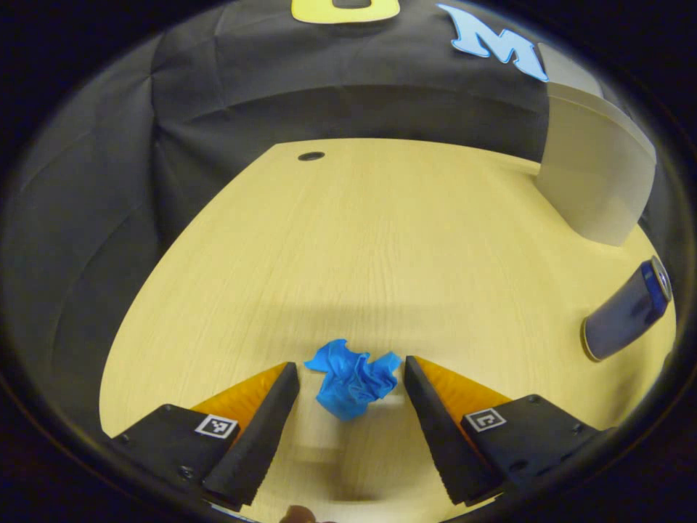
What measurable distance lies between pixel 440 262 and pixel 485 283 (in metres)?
0.049

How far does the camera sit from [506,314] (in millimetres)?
160

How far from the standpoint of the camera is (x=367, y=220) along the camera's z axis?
0.823 feet

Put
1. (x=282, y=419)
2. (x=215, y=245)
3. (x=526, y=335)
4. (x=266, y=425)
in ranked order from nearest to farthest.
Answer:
(x=266, y=425) < (x=282, y=419) < (x=526, y=335) < (x=215, y=245)

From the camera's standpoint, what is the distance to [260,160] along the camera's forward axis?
1.358 feet

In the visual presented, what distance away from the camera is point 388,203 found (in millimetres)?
274

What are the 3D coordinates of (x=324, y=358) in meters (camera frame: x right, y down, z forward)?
(-0.016, 0.073, 0.141)

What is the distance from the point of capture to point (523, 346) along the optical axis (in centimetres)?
13.7

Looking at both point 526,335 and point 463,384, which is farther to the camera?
point 526,335

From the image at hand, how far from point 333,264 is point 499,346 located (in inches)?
6.42

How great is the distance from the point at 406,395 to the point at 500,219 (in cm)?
25.6

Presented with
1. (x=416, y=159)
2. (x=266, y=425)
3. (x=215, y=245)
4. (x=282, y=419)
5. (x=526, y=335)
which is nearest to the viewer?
(x=266, y=425)

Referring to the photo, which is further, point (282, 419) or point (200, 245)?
point (200, 245)

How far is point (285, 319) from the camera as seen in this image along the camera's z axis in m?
0.171

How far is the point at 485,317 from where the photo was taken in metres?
0.160

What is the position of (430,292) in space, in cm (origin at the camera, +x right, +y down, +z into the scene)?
(6.8, 2.9, 18.2)

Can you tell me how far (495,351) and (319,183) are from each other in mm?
314

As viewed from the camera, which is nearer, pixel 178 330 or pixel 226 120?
pixel 178 330

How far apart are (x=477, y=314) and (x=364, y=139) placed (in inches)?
19.17

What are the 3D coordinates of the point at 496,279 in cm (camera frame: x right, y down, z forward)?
(14.0, 1.8, 18.6)

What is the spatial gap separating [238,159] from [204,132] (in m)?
0.160

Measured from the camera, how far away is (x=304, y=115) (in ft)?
1.521

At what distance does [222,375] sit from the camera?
5.34 inches
